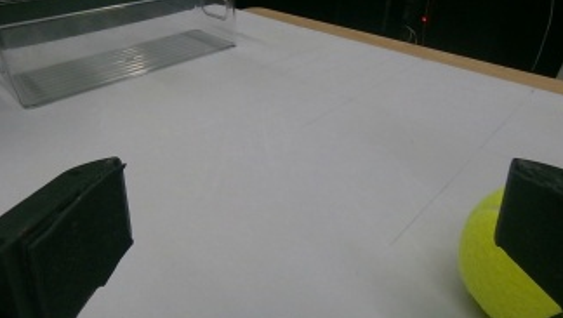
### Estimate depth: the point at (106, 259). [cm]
7.6 centimetres

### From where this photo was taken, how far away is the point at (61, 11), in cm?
39.1 centimetres

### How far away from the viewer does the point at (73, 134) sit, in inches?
11.8 inches

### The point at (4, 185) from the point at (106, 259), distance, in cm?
22.7 centimetres

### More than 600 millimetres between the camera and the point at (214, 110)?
No

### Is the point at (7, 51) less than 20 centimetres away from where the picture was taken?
No

